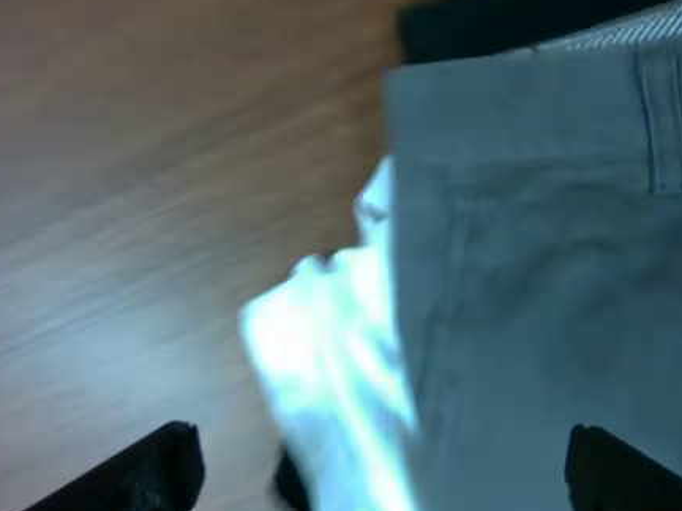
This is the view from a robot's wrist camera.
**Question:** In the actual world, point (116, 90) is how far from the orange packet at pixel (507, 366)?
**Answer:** I can't see the orange packet here.

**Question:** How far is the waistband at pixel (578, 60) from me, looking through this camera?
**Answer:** 16.7 cm

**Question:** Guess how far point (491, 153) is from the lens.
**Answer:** 17.7 cm

